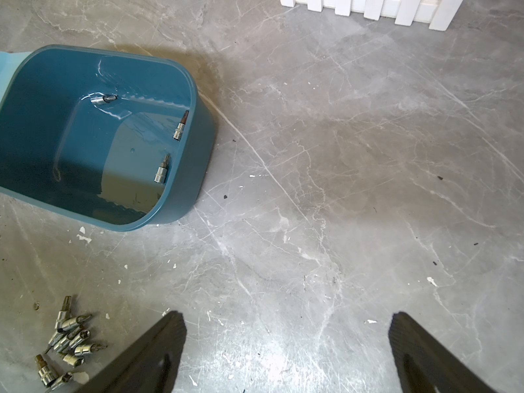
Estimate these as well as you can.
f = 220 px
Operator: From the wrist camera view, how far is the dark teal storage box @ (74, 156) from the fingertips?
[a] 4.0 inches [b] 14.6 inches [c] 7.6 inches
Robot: [b] 14.6 inches
